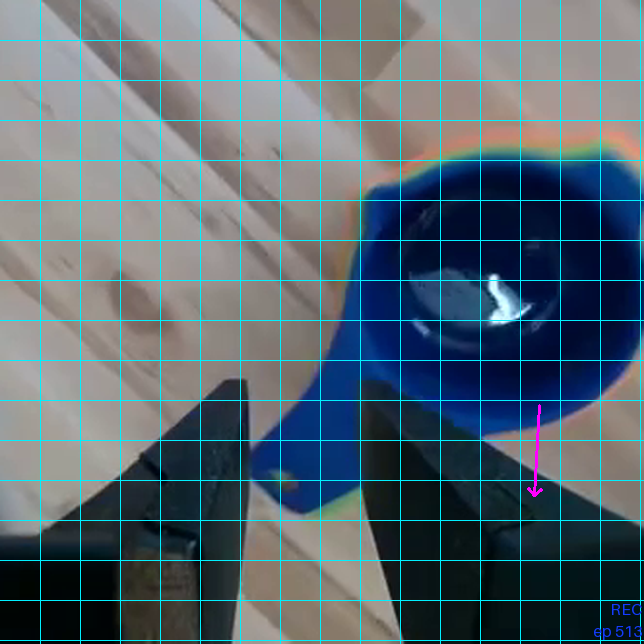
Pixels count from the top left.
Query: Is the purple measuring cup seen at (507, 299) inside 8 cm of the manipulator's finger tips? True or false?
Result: False
